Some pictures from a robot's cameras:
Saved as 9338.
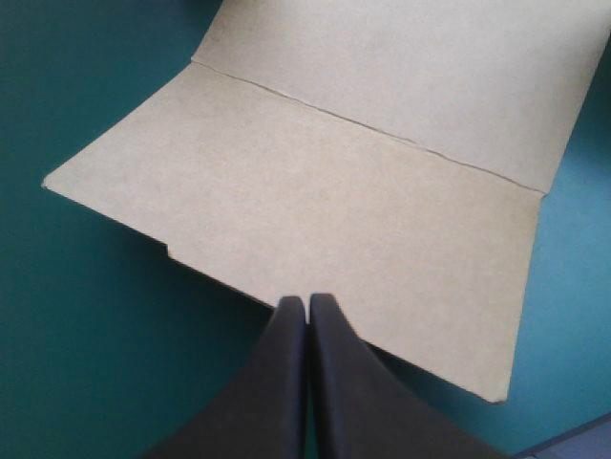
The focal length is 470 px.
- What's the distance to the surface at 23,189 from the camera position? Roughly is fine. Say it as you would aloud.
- Two hundred twenty-eight millimetres.
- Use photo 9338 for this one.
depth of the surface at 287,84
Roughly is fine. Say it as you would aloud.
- Two hundred nineteen millimetres.
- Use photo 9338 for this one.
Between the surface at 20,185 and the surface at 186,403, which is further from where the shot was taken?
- The surface at 20,185.
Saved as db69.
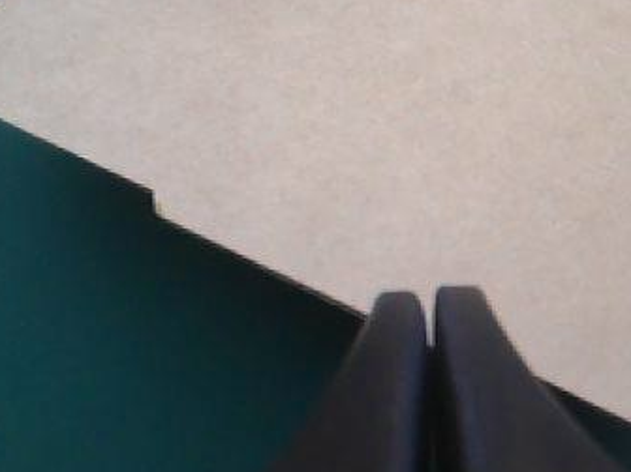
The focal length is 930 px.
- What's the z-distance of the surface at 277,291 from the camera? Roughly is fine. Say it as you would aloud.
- Two hundred seven millimetres.
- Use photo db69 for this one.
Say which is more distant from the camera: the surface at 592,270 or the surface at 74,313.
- The surface at 74,313.
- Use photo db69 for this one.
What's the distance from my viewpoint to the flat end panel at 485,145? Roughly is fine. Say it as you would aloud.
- One hundred seventy-nine millimetres.
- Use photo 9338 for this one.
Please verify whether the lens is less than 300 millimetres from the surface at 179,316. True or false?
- True.
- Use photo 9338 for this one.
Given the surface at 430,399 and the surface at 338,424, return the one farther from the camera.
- The surface at 430,399.
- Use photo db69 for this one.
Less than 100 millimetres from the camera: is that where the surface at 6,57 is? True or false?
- False.
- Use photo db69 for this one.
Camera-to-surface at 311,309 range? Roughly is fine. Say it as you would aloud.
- Two hundred five millimetres.
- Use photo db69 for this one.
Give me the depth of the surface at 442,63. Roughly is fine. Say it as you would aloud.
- One hundred ninety millimetres.
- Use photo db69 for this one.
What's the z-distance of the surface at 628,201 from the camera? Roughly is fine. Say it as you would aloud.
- One hundred seventy-two millimetres.
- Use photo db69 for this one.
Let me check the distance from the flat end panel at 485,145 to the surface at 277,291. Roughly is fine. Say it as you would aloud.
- Fifty-eight millimetres.
